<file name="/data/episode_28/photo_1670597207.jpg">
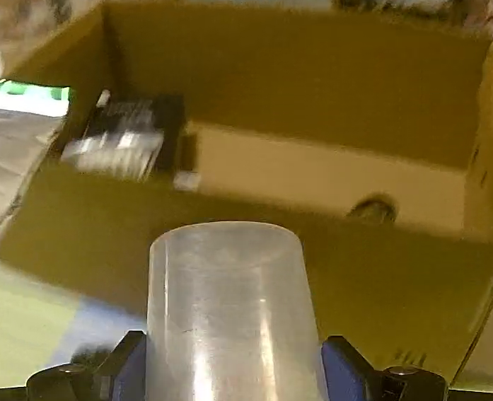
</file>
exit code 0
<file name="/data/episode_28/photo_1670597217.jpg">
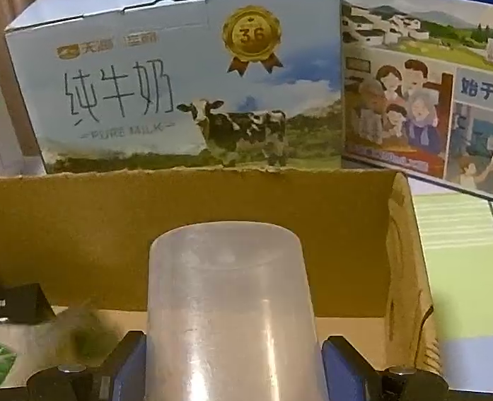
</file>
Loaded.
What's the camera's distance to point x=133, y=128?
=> about 44.4 centimetres
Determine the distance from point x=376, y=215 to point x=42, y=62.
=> about 28.8 centimetres
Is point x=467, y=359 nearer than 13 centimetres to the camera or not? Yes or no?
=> no
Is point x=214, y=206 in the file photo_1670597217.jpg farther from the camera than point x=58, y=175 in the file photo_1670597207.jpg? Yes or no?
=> yes
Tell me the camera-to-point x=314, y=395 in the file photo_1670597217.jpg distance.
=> about 12.2 centimetres
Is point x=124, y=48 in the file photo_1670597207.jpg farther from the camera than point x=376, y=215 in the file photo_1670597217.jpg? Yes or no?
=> yes
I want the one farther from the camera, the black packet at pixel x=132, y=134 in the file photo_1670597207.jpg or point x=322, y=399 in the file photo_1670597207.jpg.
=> the black packet at pixel x=132, y=134 in the file photo_1670597207.jpg
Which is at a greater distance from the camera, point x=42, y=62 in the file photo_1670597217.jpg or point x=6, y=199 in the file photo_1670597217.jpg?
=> point x=42, y=62 in the file photo_1670597217.jpg
